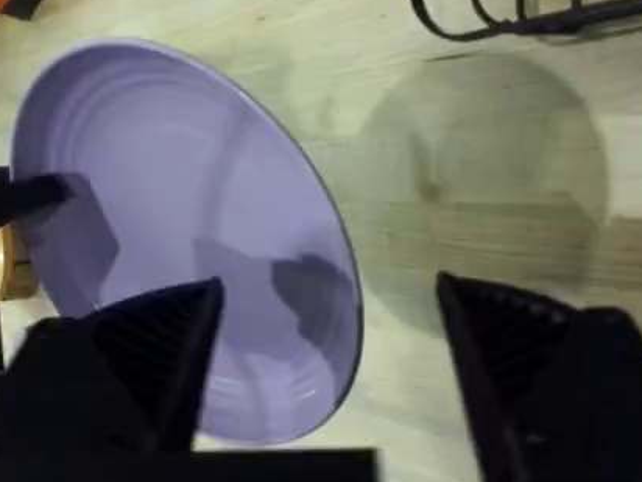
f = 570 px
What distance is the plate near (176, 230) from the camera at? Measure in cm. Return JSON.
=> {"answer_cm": 25.1}
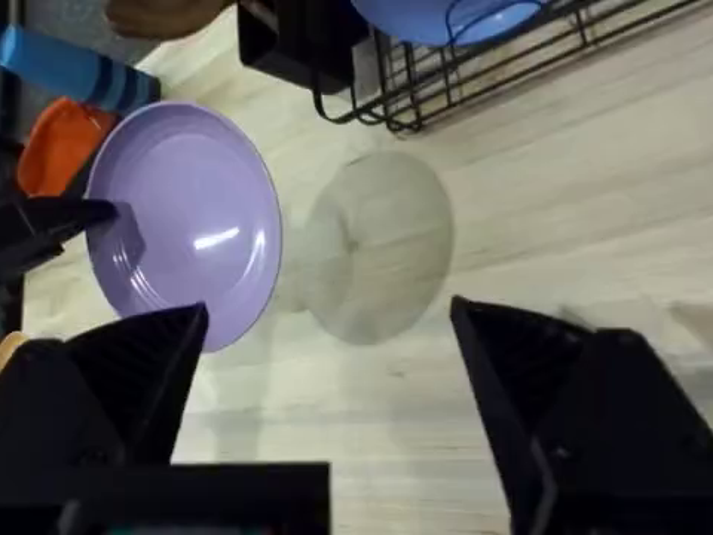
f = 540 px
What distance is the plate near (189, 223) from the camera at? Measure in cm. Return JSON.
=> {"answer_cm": 39.3}
